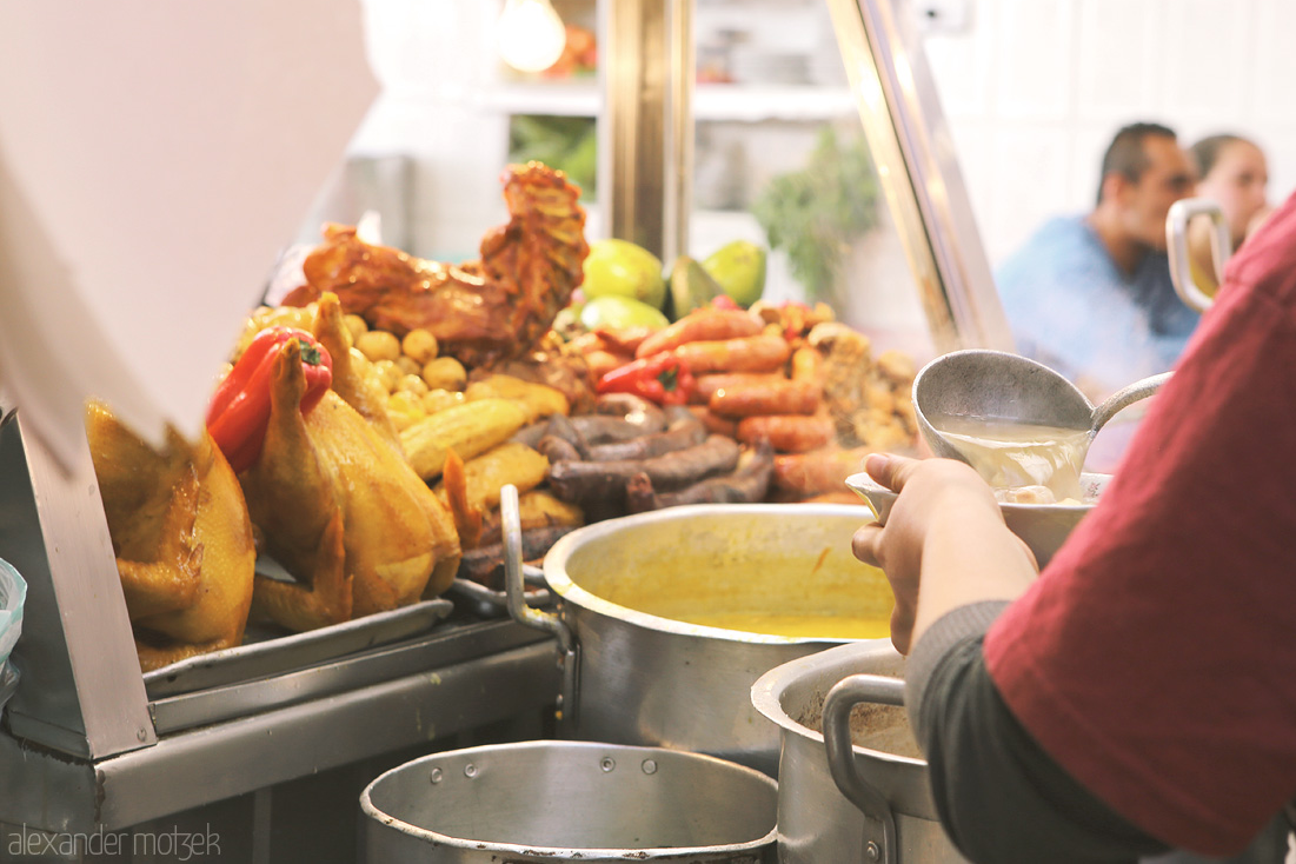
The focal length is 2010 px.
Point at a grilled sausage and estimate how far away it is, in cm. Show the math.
Position in the image: (656, 470)
Edge pixels: (550, 487), (737, 454)
Size in the image = √((737 - 550)² + (487 - 454)²) = 190 px
Actual size ≈ 17.3 cm
Distance = focal length · actual size / size in the image = 2010 · 17.3 / 190 = 183.0 cm
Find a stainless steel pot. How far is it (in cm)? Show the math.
Position in the image: (566, 809)
Edge pixels: (361, 809), (775, 805)
Size in the image = √((775 - 361)² + (809 - 805)²) = 414 px
Actual size ≈ 29.7 cm
Distance = focal length · actual size / size in the image = 2010 · 29.7 / 414 = 144.2 cm
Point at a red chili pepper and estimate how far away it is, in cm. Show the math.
Position in the image: (254, 394)
Edge pixels: (220, 450), (307, 333)
Size in the image = √((307 - 220)² + (450 - 333)²) = 146 px
Actual size ≈ 10.7 cm
Distance = focal length · actual size / size in the image = 2010 · 10.7 / 146 = 147.3 cm
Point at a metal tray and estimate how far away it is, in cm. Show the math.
Position in the image: (292, 650)
Edge pixels: (148, 686), (452, 607)
Size in the image = √((452 - 148)² + (686 - 607)²) = 314 px
Actual size ≈ 22.5 cm
Distance = focal length · actual size / size in the image = 2010 · 22.5 / 314 = 144.0 cm
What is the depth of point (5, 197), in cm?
62.7
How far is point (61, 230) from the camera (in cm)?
62.5
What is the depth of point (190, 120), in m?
0.63
